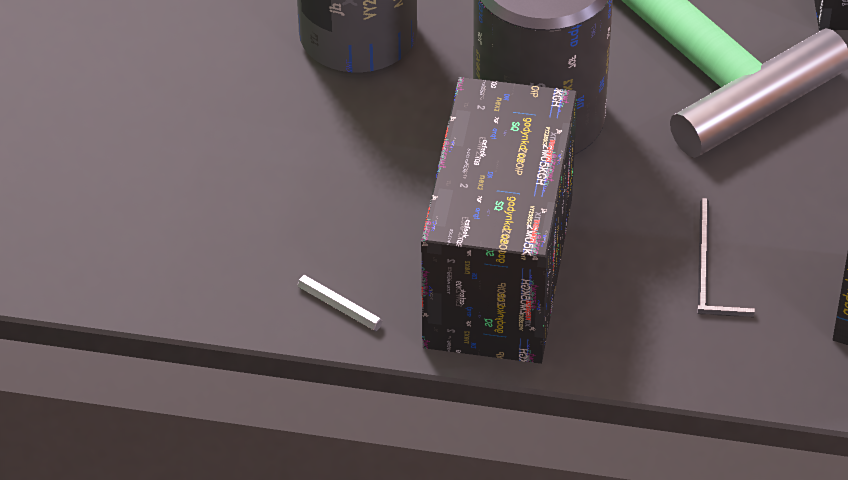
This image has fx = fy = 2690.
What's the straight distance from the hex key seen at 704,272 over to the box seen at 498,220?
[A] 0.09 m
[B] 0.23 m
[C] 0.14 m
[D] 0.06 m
[C]
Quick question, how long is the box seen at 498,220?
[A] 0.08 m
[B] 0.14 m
[B]
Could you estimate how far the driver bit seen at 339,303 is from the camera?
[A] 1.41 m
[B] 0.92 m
[A]
